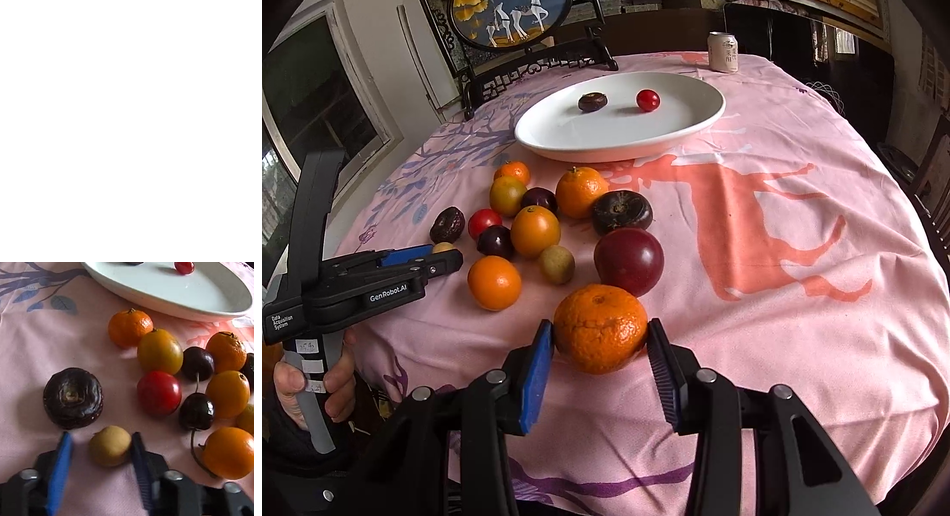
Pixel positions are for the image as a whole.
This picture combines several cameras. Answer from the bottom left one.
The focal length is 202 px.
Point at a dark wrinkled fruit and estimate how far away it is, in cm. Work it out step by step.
Pixel: (73, 402)
Edge pixels: (45, 411), (101, 386)
Apparent span = √((101 - 45)² + (411 - 386)²) = 61 px
True span ≈ 3.9 cm
Distance = focal length × true span / apparent span = 202 × 3.9 / 61 = 12.9 cm
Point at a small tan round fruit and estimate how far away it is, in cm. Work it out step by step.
Pixel: (109, 455)
Edge pixels: (89, 442), (128, 450)
Apparent span = √((128 - 89)² + (450 - 442)²) = 40 px
True span ≈ 2.3 cm
Distance = focal length × true span / apparent span = 202 × 2.3 / 40 = 11.6 cm
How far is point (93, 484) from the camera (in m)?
0.110
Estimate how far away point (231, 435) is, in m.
0.103
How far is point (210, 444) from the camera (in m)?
0.110
